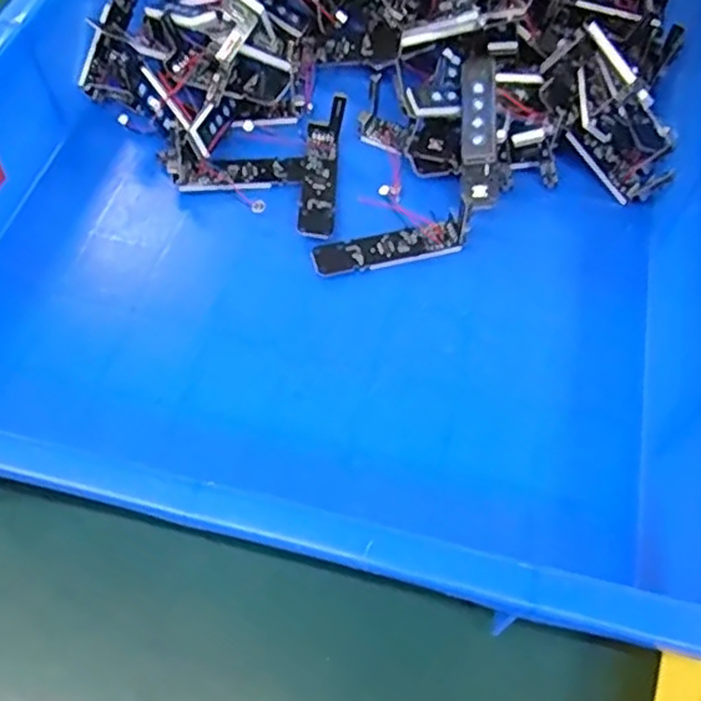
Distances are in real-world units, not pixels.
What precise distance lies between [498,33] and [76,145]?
0.25 metres

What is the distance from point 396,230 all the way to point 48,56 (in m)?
0.21

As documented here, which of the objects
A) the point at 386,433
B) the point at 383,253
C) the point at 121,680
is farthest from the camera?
the point at 383,253

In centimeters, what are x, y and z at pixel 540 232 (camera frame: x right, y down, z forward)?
(10.1, -6.3, 38.2)

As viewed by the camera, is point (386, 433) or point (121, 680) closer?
point (121, 680)

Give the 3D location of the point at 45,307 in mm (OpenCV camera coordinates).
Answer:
(-151, -21, 354)

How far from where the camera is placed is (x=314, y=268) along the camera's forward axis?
1.193ft

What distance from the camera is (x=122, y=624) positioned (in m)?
0.28

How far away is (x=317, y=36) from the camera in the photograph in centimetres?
44.1

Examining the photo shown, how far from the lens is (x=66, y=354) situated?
33.5 centimetres

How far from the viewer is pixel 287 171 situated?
1.306 ft

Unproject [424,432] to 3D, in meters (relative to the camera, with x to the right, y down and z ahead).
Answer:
(0.034, 0.037, 0.324)

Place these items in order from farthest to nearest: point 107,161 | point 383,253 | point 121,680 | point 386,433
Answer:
1. point 107,161
2. point 383,253
3. point 386,433
4. point 121,680

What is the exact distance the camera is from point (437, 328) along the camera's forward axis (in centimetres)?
35.2

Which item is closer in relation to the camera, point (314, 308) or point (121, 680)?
point (121, 680)

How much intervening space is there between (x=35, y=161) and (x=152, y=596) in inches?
9.75

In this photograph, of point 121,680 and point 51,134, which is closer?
point 121,680

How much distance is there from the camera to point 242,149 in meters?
0.40

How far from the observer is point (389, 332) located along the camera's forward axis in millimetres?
348

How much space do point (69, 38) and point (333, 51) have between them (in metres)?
0.15

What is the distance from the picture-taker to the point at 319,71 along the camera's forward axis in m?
0.44

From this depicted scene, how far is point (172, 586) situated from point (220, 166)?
0.731ft
